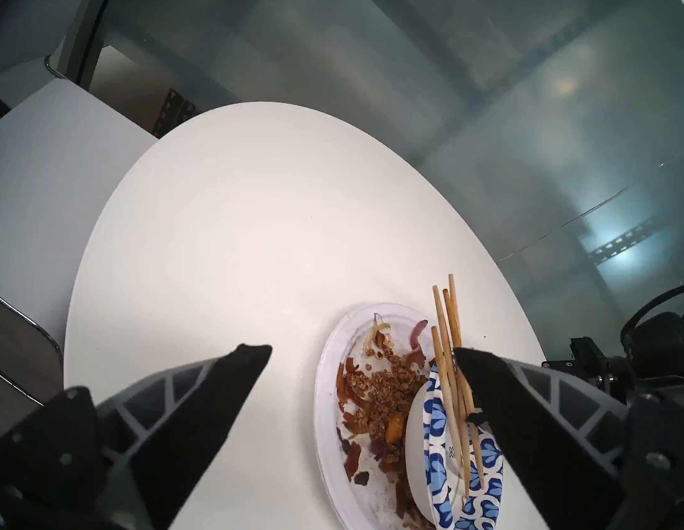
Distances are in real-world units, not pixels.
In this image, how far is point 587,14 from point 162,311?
937 mm

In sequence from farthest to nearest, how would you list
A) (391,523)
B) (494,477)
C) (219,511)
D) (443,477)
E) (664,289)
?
(664,289), (494,477), (391,523), (443,477), (219,511)

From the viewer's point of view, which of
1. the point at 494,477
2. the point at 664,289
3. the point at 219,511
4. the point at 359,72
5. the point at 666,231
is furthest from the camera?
the point at 664,289

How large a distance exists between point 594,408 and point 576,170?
959 millimetres

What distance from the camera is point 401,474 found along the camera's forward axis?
0.244 m

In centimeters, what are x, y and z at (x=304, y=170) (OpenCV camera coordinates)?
(-4.9, -12.3, 39.7)

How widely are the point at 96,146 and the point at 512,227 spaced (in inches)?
42.60

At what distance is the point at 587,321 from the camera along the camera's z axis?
3.805ft

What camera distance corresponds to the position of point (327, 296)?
0.308m

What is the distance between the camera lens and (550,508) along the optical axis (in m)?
0.056

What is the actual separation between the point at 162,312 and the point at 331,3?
2.430 ft

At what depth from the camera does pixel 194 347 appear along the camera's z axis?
200 millimetres

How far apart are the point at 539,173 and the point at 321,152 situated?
2.236 ft

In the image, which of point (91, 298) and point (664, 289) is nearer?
point (91, 298)

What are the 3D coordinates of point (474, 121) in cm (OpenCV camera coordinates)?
(33.9, -37.4, 74.6)

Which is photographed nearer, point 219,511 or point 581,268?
point 219,511

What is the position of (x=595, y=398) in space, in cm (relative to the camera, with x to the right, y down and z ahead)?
(6.1, 3.3, 6.2)

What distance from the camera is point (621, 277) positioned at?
3.164ft

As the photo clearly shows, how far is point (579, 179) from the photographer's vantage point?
766mm

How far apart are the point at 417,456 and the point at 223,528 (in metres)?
0.129

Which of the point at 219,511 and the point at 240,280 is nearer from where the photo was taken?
the point at 219,511

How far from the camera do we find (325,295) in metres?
0.307

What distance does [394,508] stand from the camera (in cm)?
22.3
